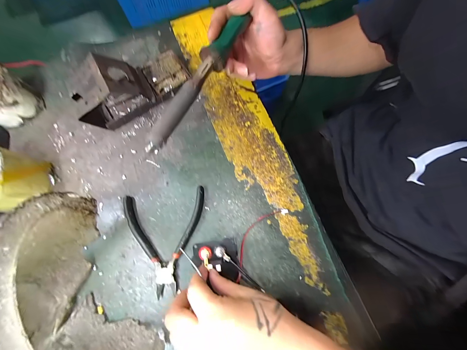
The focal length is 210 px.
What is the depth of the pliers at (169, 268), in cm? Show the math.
Edges: (201, 185), (158, 299)
True size parallel to the image plane ≈ 16.9 cm
Apparent size = √((201 - 158)² + (299 - 185)²) = 122 px
Depth = focal length × true size / apparent size = 210 × 16.9 / 122 = 29.1 cm
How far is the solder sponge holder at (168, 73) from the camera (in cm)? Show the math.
Edges: (150, 85), (183, 63)
True size parallel to the image plane ≈ 6.8 cm
Apparent size = √((183 - 150)² + (85 - 63)²) = 40 px
Depth = focal length × true size / apparent size = 210 × 6.8 / 40 = 35.7 cm
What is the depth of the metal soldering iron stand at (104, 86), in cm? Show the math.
Edges: (70, 90), (153, 91)
True size parallel to the image plane ≈ 12.6 cm
Apparent size = √((153 - 70)² + (91 - 90)²) = 83 px
Depth = focal length × true size / apparent size = 210 × 12.6 / 83 = 31.9 cm
